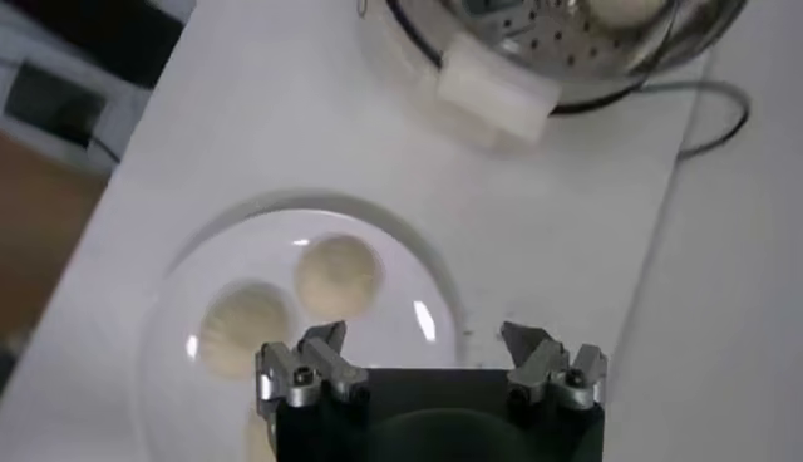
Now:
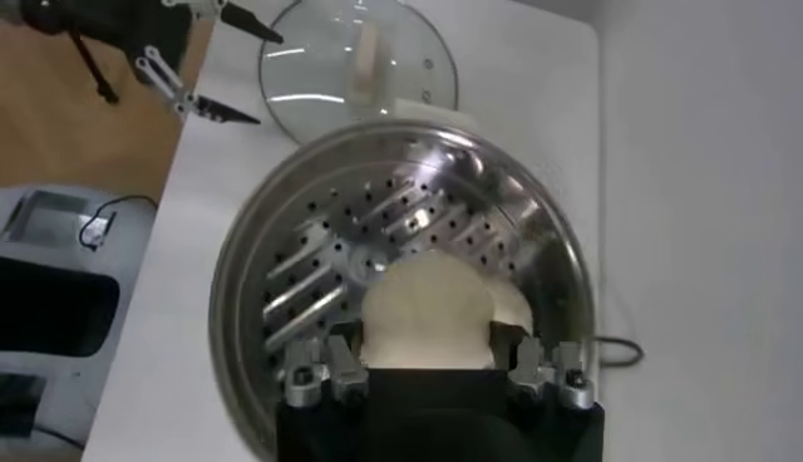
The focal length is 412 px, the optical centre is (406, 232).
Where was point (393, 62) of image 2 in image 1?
out of view
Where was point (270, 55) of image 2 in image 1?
out of view
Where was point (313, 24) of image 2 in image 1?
out of view
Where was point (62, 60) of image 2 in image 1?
out of view
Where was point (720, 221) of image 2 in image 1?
out of view
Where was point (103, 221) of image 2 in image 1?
out of view
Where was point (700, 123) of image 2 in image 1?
out of view
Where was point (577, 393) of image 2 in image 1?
on the gripper
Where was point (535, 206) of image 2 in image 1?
out of view
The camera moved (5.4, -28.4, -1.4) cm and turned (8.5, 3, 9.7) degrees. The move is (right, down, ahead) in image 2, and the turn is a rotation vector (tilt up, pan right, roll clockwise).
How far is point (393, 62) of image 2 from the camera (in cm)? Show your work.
Same point in image 1: out of view, so can't triangulate
Estimated depth ~ 59.8 cm
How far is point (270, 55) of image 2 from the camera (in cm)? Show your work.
Same point in image 1: out of view, so can't triangulate
Estimated depth ~ 56.3 cm
